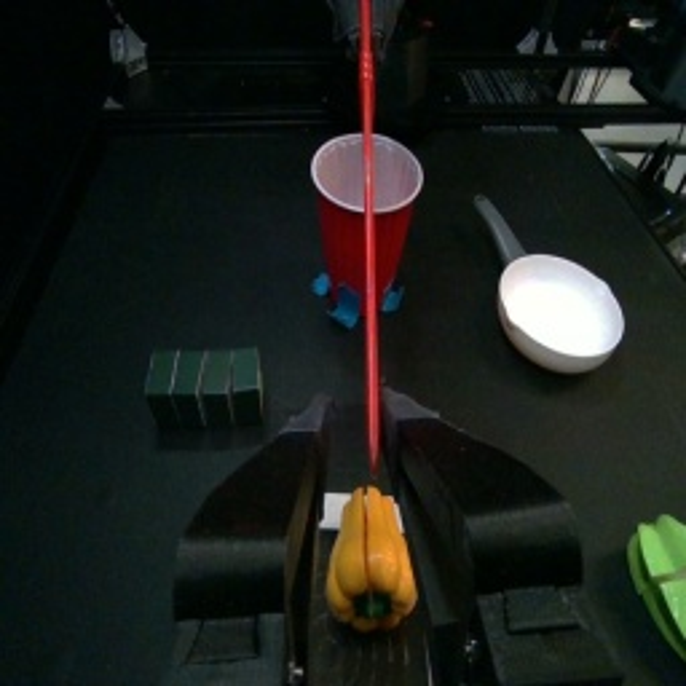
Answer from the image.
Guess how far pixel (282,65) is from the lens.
72.6 cm.

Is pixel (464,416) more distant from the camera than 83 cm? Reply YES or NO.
NO.

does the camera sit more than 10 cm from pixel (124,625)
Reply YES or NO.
YES.

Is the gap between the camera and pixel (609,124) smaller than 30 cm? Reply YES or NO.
NO.

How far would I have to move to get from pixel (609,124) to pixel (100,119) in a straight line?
76.9 cm.

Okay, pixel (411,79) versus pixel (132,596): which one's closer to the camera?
Pixel (132,596).

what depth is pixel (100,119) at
59.6 cm.

